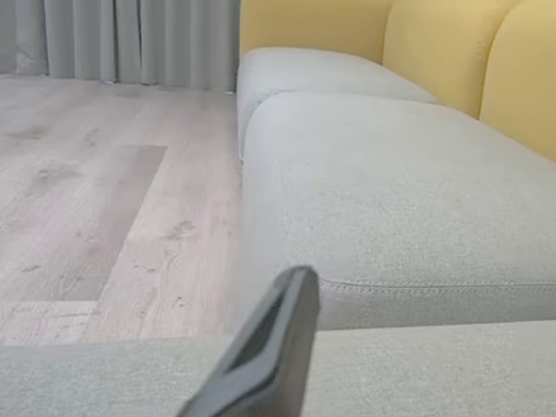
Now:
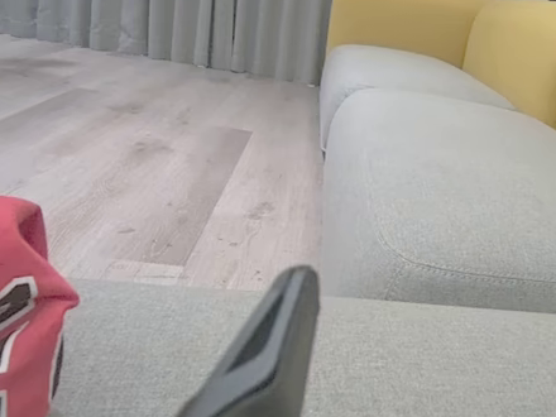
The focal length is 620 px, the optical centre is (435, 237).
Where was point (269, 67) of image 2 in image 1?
[182, 77]
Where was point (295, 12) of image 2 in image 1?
[204, 17]
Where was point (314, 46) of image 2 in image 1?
[227, 51]
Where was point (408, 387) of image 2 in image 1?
out of view
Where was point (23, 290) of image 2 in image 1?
out of view
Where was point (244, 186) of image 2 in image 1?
[161, 206]
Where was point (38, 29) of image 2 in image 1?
out of view
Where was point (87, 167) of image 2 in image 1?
out of view
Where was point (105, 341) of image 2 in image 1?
out of view
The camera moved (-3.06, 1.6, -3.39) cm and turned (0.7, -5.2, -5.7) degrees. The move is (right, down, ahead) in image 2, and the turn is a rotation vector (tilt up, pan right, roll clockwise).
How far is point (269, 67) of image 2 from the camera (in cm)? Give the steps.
In image 1: (182, 77)
Lens distortion: small
With the camera's turn undone = (182, 77) rotated by (-0.7, 5.2, 5.7) degrees = (262, 69)
Disparity in x = 262 - 269 = -7 px, too small to triangulate
Estimated depth ≈ 345.3 cm
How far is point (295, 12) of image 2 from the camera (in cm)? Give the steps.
In image 1: (204, 17)
Lens distortion: small
With the camera's turn undone = (204, 17) rotated by (-0.7, 5.2, 5.7) degrees = (289, 13)
Disparity in x = 289 - 295 = -6 px, too small to triangulate
Estimated depth ≈ 337.5 cm
